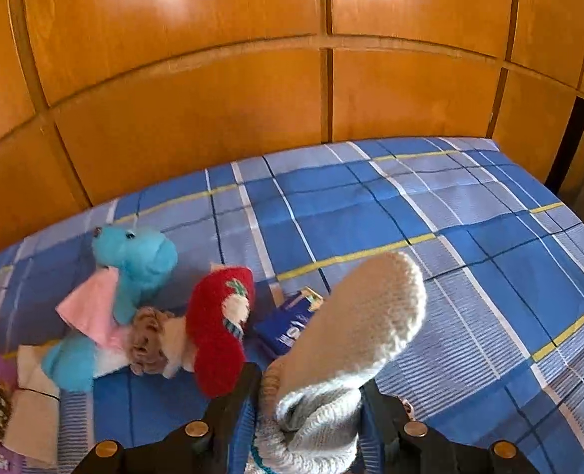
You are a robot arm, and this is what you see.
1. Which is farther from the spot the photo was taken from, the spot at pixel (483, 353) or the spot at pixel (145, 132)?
The spot at pixel (145, 132)
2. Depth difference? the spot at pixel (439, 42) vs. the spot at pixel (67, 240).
0.058 metres
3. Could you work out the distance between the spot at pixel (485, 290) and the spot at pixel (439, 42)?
0.400 metres
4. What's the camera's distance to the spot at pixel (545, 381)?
0.156 metres
